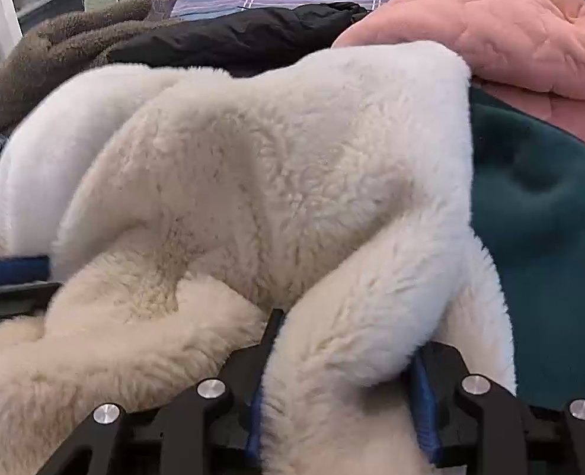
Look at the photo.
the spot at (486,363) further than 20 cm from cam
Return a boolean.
false
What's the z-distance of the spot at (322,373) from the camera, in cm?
7.4 cm
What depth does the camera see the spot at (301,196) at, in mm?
91 mm
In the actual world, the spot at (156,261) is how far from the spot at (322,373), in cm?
6.7 cm
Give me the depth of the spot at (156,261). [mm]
112 mm
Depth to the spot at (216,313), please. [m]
0.096 m
